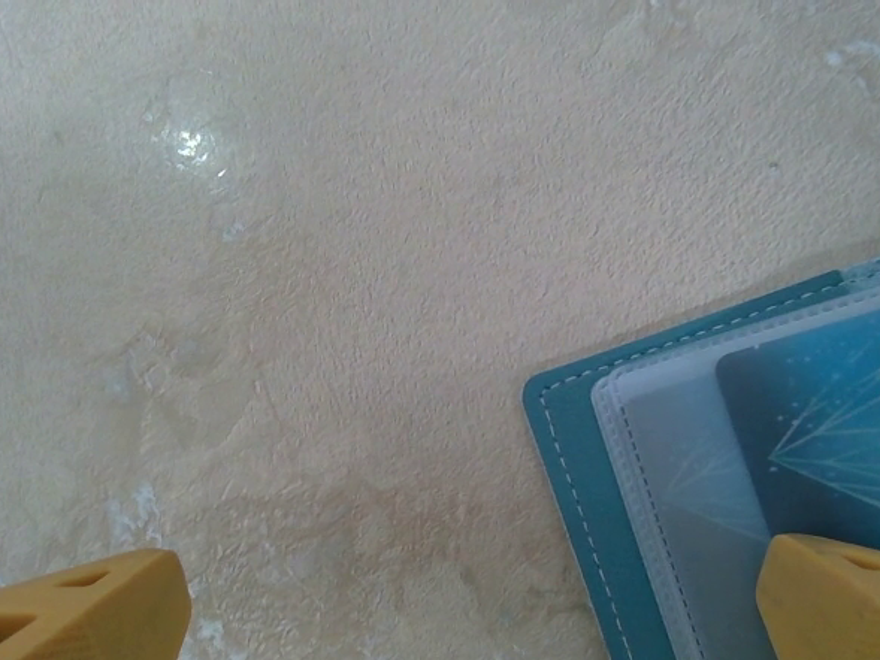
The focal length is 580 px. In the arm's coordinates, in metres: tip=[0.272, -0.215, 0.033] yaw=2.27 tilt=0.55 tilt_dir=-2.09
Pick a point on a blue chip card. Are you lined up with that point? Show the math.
Blue chip card: pixel (850, 433)
Where the gripper would land: (488, 537)
Offset right in the image ≈ 0.058 m
Offset up in the image ≈ 0.021 m
Image right, in the arm's axes = (cos(yaw), sin(yaw)) = (cos(2.27), sin(2.27)) = (-0.644, 0.765)
Image up, in the arm's axes = (-sin(yaw), cos(yaw)) = (-0.765, -0.644)
Move = offset right × image right + offset up × image up = 0.058 × (-0.644, 0.765) + 0.021 × (-0.765, -0.644) = (-0.053, 0.031) m
New position = tip + move = (0.272, -0.215) + (-0.053, 0.031) = (0.219, -0.184) m
Length of the move = √((-0.053)² + 0.031²) = 0.061 m
Lined up (within 0.02 m)? 0.061 ≥ 0.02, so no
